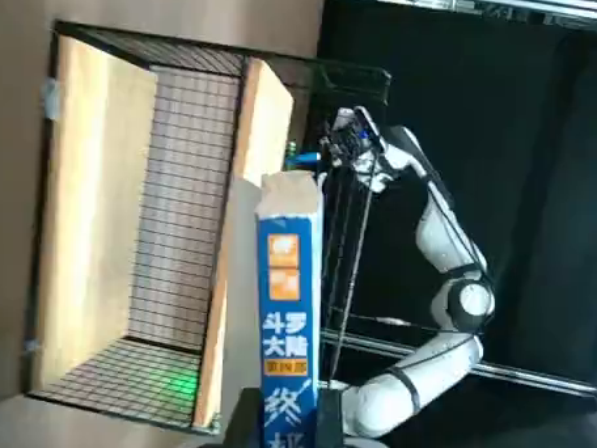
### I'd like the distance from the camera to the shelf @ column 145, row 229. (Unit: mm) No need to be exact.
569 mm

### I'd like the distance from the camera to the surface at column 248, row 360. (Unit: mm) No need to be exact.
175 mm

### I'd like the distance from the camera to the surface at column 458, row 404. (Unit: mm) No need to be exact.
1549 mm

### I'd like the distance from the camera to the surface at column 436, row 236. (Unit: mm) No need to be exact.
1094 mm

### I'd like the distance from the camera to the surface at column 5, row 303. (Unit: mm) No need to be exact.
385 mm

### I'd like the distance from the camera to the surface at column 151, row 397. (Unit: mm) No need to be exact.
443 mm

